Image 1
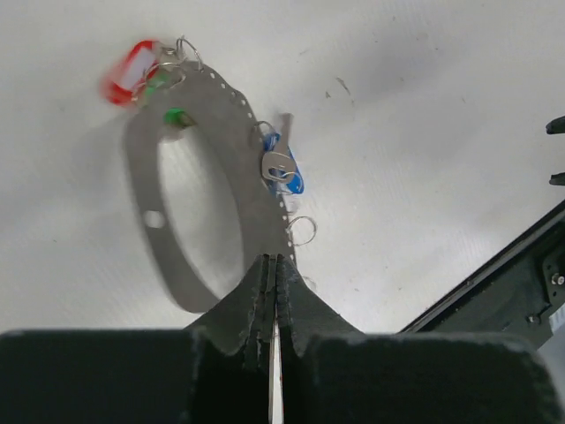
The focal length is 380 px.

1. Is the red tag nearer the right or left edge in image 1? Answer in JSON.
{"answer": "left"}
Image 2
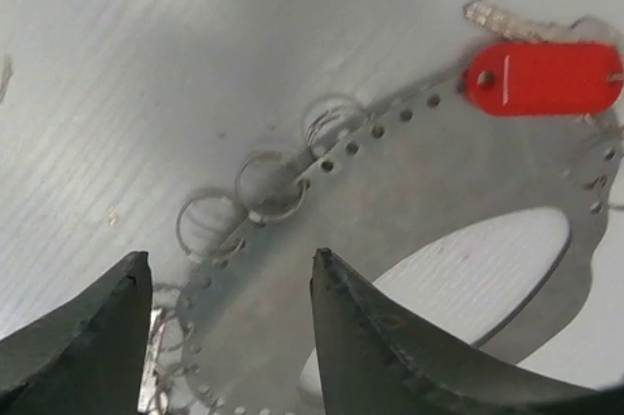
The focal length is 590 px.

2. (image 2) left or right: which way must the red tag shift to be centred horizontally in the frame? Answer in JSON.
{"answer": "left"}
